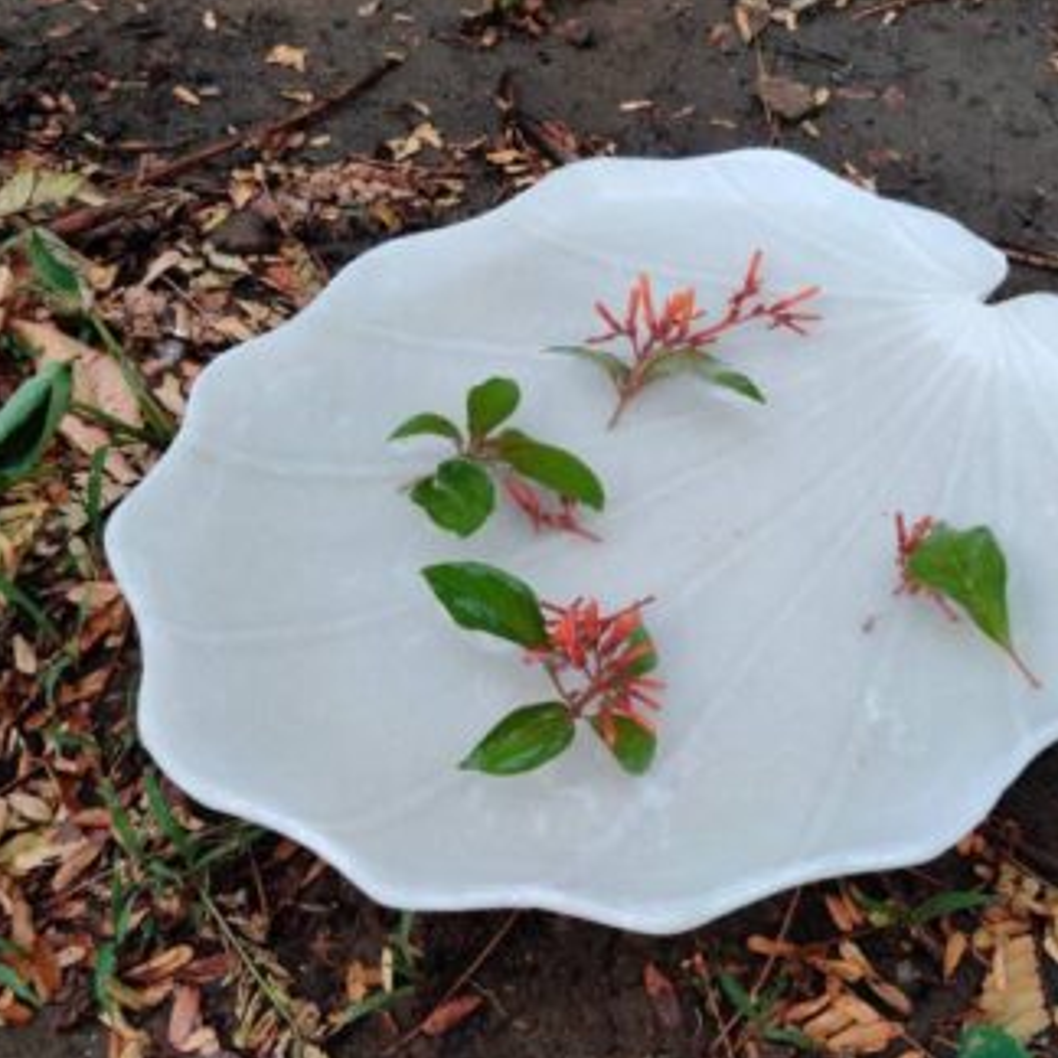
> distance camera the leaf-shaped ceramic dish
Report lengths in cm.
80.8 centimetres.
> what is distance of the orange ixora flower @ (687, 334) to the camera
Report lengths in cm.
84.9 centimetres.
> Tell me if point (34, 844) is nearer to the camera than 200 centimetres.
Yes.
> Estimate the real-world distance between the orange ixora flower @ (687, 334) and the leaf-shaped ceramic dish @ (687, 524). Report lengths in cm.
9.3 centimetres.
